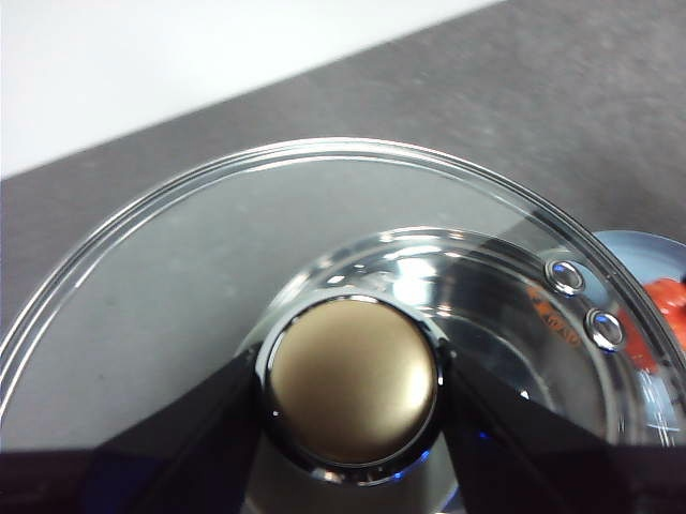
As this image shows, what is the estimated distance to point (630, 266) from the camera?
19.54 inches

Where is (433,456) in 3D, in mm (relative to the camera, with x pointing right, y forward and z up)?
(20, 117, -48)

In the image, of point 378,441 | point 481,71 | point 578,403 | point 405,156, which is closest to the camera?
point 378,441

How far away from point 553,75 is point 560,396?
67.2cm

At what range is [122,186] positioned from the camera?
2.112 ft

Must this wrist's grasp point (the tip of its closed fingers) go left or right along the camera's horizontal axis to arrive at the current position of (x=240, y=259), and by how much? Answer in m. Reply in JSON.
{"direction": "left", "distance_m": 0.044}

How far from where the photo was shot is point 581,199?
1.844 ft

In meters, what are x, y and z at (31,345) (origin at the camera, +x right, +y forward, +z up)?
(-0.105, 0.161, -0.029)

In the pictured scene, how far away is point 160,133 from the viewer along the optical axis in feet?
2.339

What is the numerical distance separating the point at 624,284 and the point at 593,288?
0.011 meters

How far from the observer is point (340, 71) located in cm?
77.8

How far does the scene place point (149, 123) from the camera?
706 mm

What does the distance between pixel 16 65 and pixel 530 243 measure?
653 millimetres

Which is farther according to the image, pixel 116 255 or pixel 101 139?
pixel 101 139

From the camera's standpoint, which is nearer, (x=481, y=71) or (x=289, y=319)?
(x=289, y=319)

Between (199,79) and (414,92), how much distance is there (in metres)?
0.310

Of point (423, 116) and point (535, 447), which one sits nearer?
point (535, 447)

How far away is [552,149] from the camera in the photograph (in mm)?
618

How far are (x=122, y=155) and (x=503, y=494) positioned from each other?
71.8 cm

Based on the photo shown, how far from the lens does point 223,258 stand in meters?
0.191

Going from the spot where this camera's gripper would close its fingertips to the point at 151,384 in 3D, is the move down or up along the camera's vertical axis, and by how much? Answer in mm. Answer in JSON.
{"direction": "down", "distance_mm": 22}

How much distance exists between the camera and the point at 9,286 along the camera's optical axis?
0.555 metres

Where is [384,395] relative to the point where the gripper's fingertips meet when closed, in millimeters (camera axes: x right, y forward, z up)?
(7, -29, -2)

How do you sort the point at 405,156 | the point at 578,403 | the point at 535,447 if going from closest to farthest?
the point at 535,447, the point at 578,403, the point at 405,156

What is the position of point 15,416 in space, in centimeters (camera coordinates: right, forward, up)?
(-11.6, 16.8, -5.5)

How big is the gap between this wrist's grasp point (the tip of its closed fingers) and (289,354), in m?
0.030

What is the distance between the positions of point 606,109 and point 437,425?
683mm
